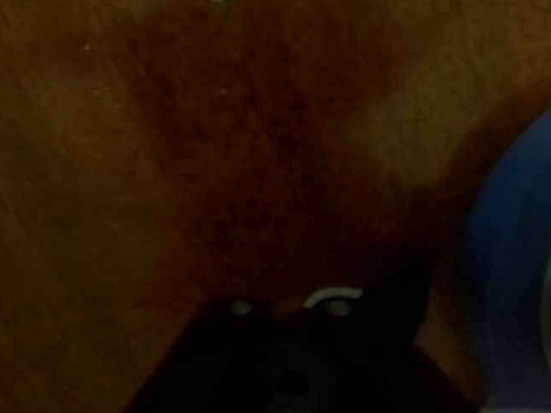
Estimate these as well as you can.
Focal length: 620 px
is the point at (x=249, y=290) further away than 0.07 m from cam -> yes
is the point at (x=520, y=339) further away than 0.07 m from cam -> yes
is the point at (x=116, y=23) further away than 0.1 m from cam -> yes
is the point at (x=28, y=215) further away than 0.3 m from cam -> no
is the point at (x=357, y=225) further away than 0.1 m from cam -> yes
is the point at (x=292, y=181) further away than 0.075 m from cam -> yes
